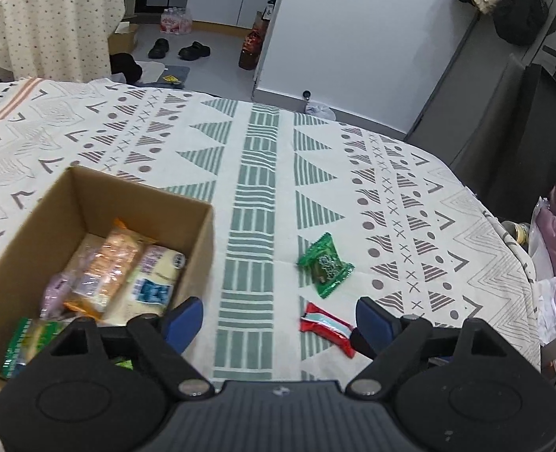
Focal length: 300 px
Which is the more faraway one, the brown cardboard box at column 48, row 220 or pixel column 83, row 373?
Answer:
the brown cardboard box at column 48, row 220
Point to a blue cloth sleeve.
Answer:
can't see any blue cloth sleeve
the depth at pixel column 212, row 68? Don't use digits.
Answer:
one thousand six hundred twenty-seven millimetres
